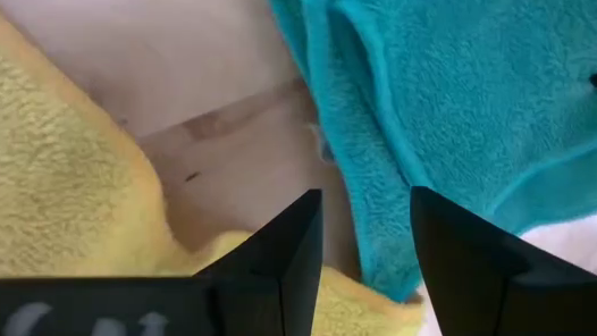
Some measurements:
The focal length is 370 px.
1. To center the gripper on the yellow towel at <64, 204>, go left or right?
I'd say left.
2. Report the horizontal and vertical correction that brings the gripper in line with the teal towel at <453, 28>. Give it in millimetres.
Go 35 mm right and 48 mm up.
3. Along the gripper's pointing direction, how far is the fingertip plane from the teal towel at <453, 28>? Give it in millimetres.
The teal towel at <453, 28> is 47 mm ahead.
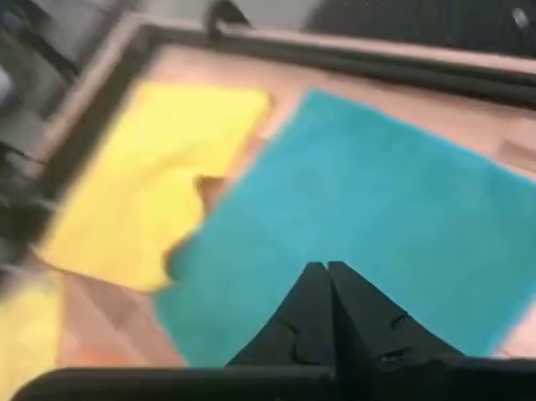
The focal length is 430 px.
4. To center the gripper on the teal towel at <363, 194>, go left or right?
I'd say right.
5. Along the gripper's pointing direction, how far is the fingertip plane from the teal towel at <363, 194>? Give it in millimetres.
The teal towel at <363, 194> is 258 mm ahead.
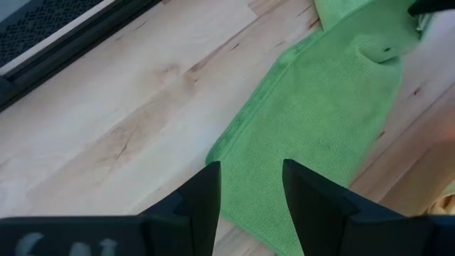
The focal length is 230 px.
6. To center the gripper on the green towel at <310, 118>, go left or right?
I'd say right.
7. Along the gripper's pointing direction, how far is the fingertip plane from the green towel at <310, 118>? Give it in millimetres.
The green towel at <310, 118> is 171 mm ahead.
